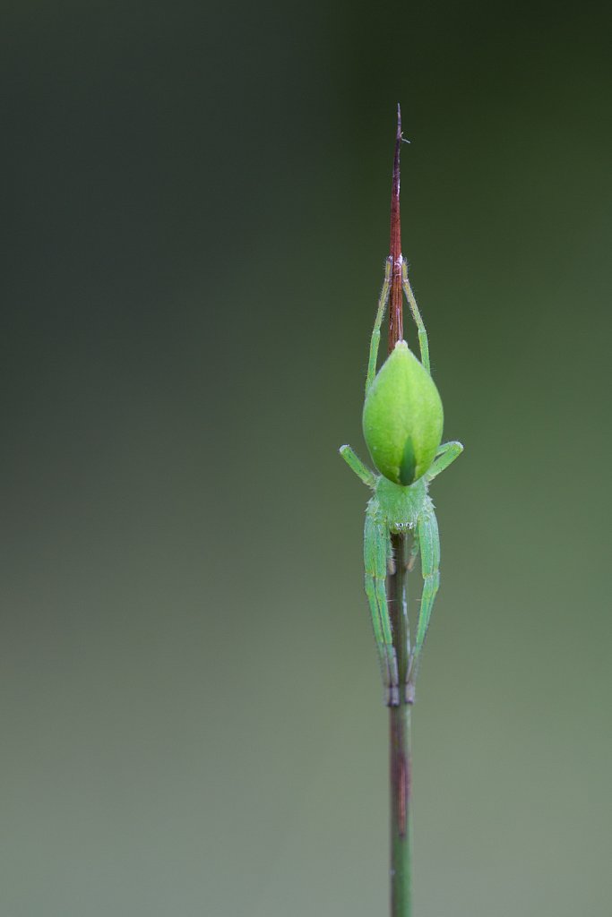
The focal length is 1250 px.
Input: How long is it, the green spider @ [402, 482]? No need to be exact.
Output: 1 inch.
